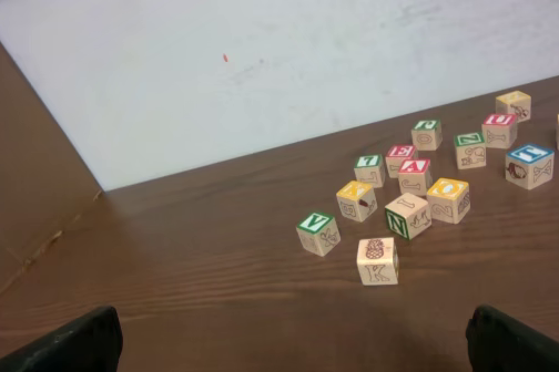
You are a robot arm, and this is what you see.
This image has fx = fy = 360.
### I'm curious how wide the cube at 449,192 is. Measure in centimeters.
Measured across, the cube at 449,192 comes to 3.8 cm.

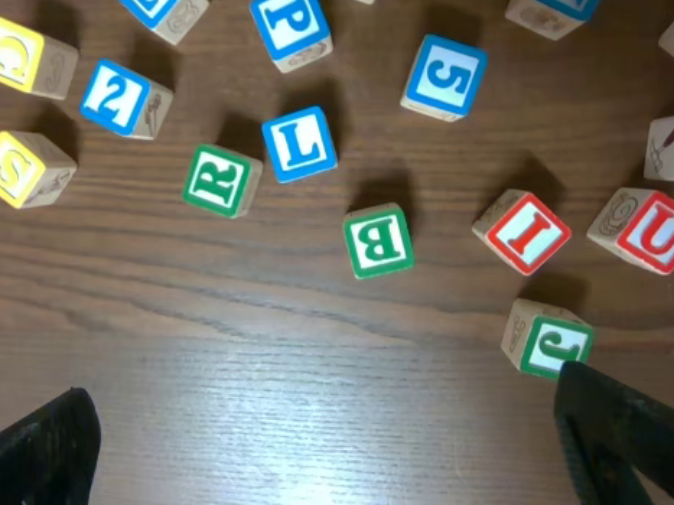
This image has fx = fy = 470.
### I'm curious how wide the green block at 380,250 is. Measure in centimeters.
Measured across, the green block at 380,250 comes to 3.0 cm.

